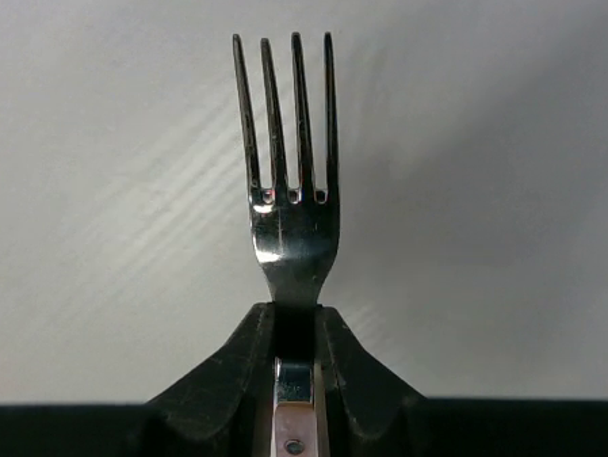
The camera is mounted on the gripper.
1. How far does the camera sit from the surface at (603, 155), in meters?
about 0.158 m
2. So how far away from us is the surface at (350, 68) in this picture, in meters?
about 0.161 m
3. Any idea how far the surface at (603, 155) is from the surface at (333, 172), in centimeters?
about 8.2 cm
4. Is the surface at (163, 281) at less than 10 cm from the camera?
no
